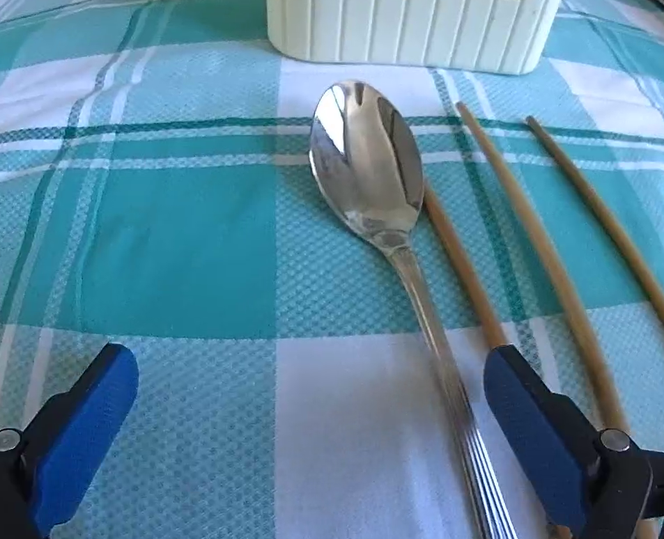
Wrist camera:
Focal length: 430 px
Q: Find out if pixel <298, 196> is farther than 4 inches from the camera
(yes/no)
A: yes
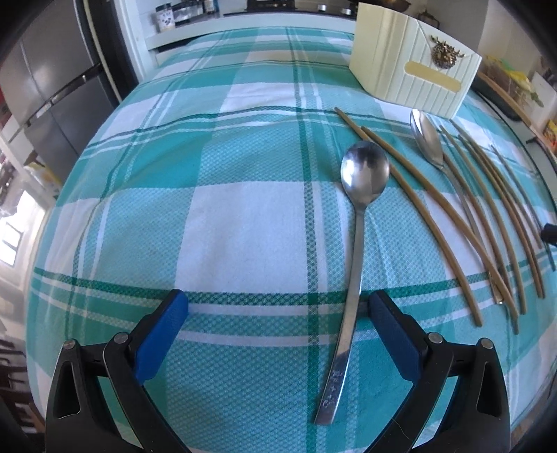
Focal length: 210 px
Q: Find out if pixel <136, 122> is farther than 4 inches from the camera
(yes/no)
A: yes
